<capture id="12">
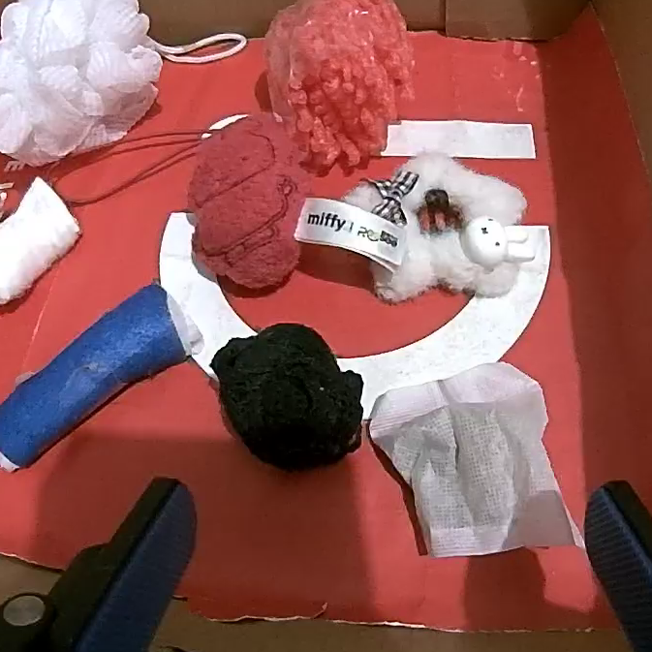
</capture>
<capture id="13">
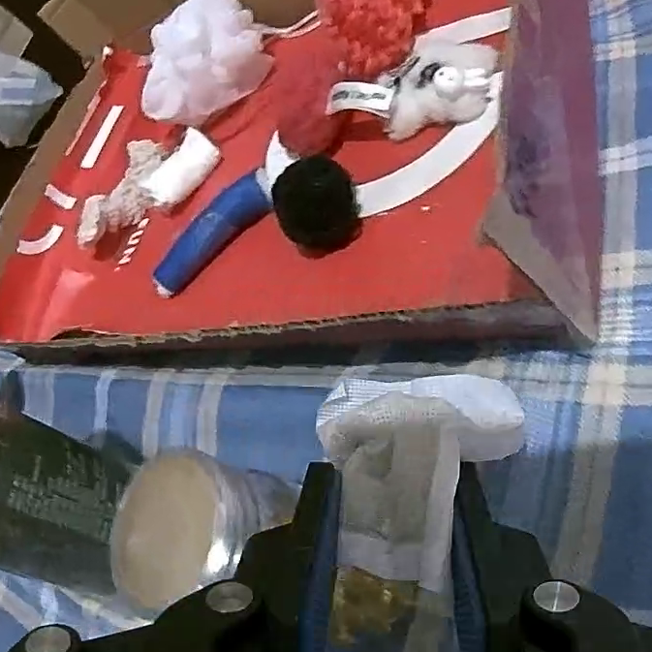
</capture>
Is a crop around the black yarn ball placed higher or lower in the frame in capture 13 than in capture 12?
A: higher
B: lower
A: higher
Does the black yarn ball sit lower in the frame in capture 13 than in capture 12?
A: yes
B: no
B: no
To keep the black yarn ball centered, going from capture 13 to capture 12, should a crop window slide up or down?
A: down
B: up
A: down
